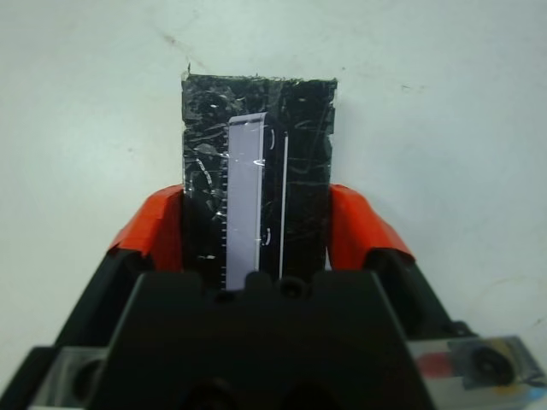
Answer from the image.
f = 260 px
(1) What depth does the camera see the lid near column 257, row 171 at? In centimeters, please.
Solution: 10.1 cm.
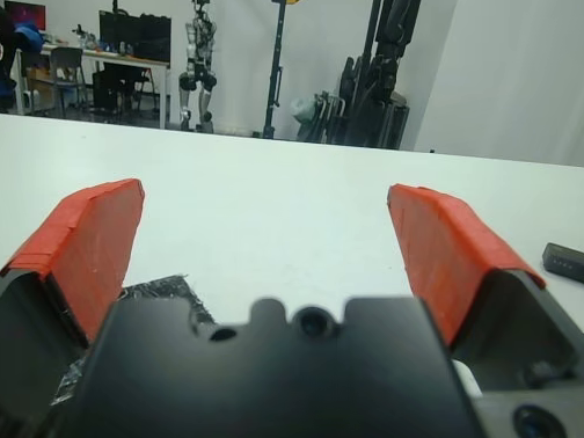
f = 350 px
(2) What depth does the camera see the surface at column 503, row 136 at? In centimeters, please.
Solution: 221.2 cm.
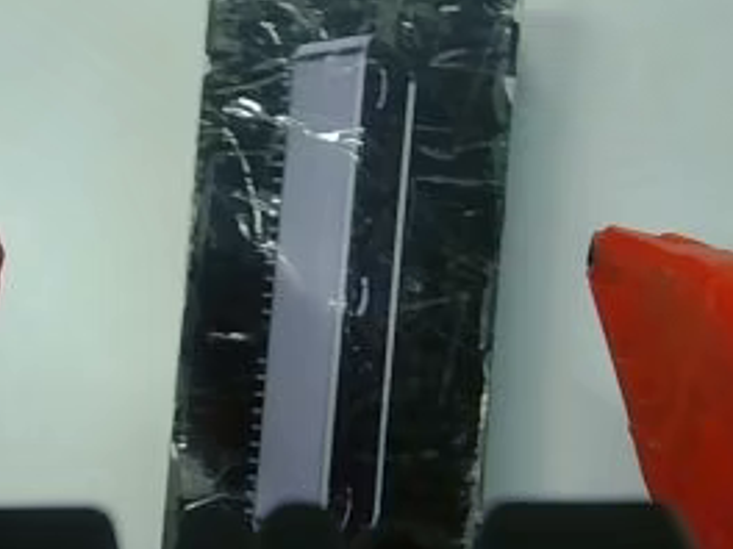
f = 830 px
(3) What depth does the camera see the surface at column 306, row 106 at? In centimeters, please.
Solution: 16.7 cm.
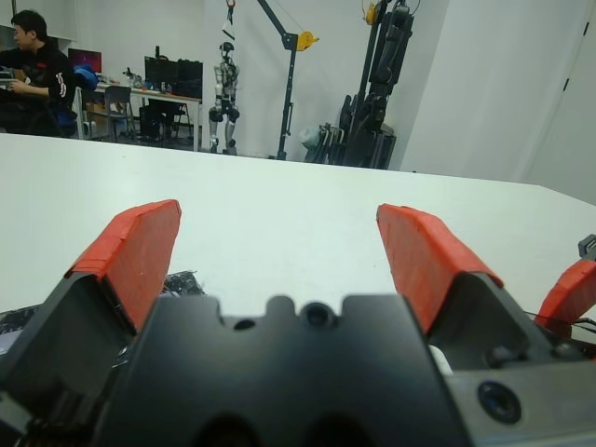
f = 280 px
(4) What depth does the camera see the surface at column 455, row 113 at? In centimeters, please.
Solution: 196.9 cm.
